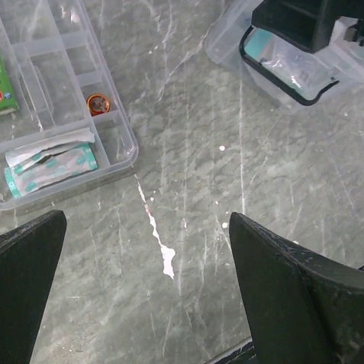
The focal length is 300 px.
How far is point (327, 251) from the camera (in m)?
0.404
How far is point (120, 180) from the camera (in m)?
0.329
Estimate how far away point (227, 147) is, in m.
0.375
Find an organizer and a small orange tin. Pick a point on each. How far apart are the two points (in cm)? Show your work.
Organizer: pixel (130, 147), depth ≈ 33.6 cm
Small orange tin: pixel (98, 103), depth ≈ 32.9 cm
Gap across the image ≈ 5.9 cm
Depth gap = 33.6 − 32.9 = 0.7 cm
Straight-line distance = √(gap across the image² + depth gap²) = √(5.9² + 0.7²) = 5.9 cm
